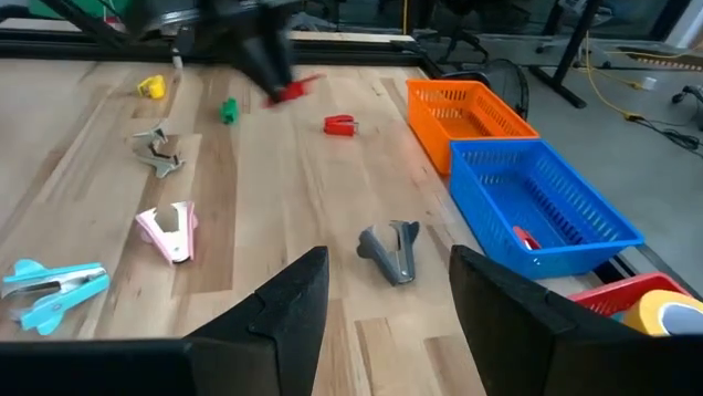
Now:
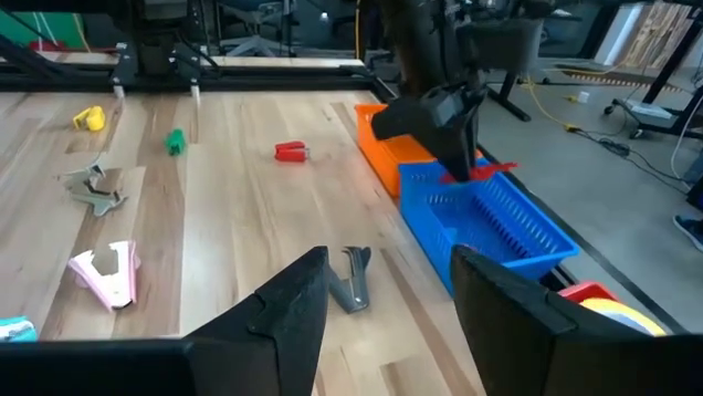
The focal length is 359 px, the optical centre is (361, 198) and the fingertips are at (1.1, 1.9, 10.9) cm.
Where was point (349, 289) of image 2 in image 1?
[395, 261]
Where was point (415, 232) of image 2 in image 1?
[463, 212]
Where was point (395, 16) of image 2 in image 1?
out of view
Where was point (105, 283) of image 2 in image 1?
[167, 239]
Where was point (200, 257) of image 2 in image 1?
[252, 220]
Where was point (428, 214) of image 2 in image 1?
[478, 193]
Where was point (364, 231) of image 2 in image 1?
[411, 207]
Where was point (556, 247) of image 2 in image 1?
[617, 235]
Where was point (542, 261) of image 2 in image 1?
[599, 249]
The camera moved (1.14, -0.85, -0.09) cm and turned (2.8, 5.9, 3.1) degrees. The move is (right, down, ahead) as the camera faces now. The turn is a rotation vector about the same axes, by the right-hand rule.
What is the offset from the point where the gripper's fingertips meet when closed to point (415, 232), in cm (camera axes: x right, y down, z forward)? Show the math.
Same point in image 1: (463, 212)
Lens distortion: small, but the point shifts too little to triangulate reliably
Estimated depth ≈ 37.2 cm
Right of the camera = (x - centre x) * depth / focal length = (415 - 361) * 37.2 / 359 = 5.6 cm
Down from the camera = (y - centre y) * depth / focal length = (232 - 198) * 37.2 / 359 = 3.5 cm
Offset = (right, down, depth) - fingertips = (5.6, 3.5, 37.2) - (1.1, 1.9, 10.9) = (4.5, 1.6, 26.3) cm
Between the fingers? no
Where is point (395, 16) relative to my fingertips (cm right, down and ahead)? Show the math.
Same point in image 1: out of view, so can't triangulate
Estimated depth ≈ 27.9 cm
Right of the camera ≈ 2.7 cm
Down from the camera ≈ -14.3 cm
Offset = (right, down, depth) - fingertips = (2.7, -14.3, 27.9) - (1.1, 1.9, 10.9) = (1.6, -16.2, 17.0) cm
Between the fingers? no
